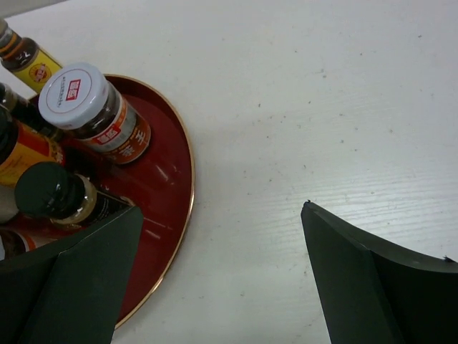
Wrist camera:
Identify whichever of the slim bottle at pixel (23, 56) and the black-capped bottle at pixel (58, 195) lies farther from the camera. the slim bottle
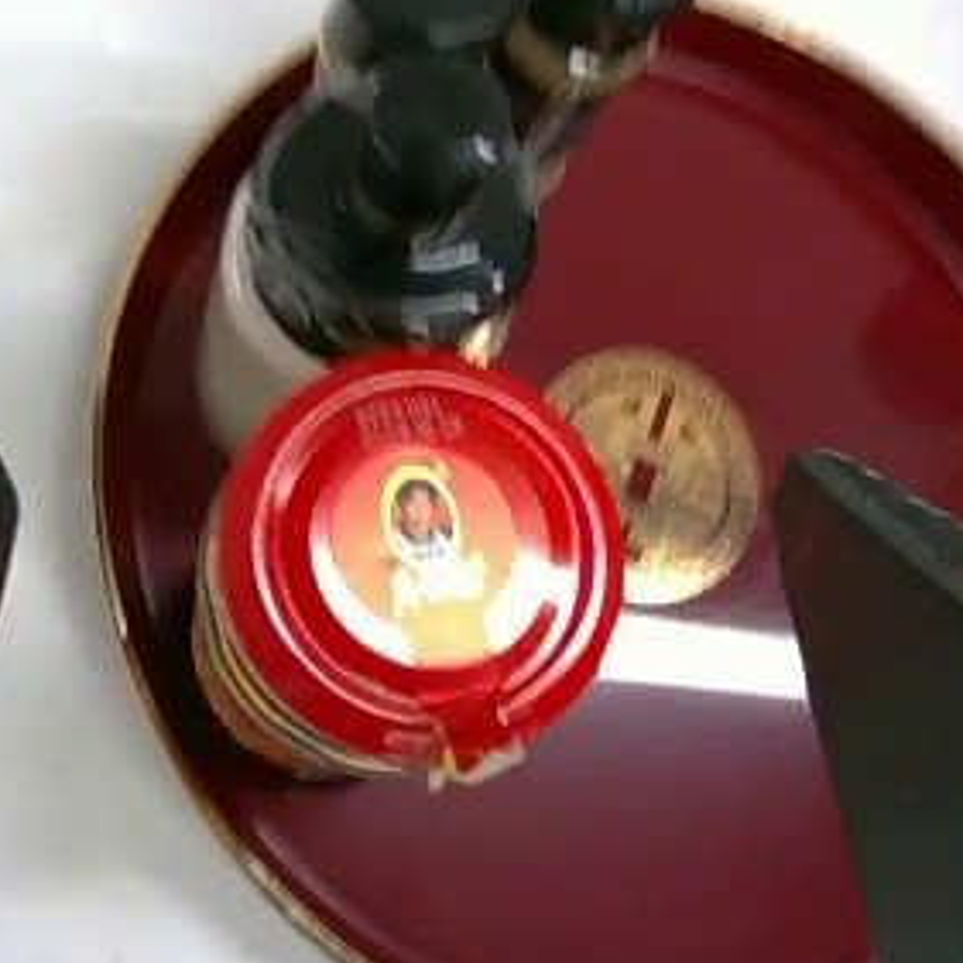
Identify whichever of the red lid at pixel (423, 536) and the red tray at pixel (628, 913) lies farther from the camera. the red tray
